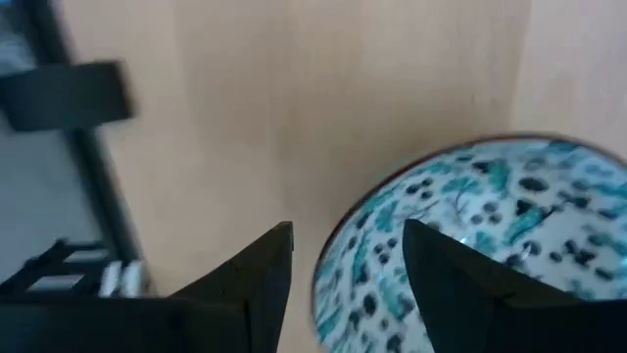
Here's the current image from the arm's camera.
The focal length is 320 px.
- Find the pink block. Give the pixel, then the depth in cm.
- There isn't a pink block in this view.
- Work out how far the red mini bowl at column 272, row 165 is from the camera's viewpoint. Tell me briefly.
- I can't see the red mini bowl here.
- Depth to pixel column 281, row 56, please. Tell me briefly.
- Around 13.2 centimeters.
- Is pixel column 557, row 74 more remote from the camera than pixel column 265, row 320?
- yes
- Looking at this photo, what's the depth of the speckled bowl at column 500, row 211? Tell me briefly.
- Roughly 15.3 centimeters from the viewpoint.
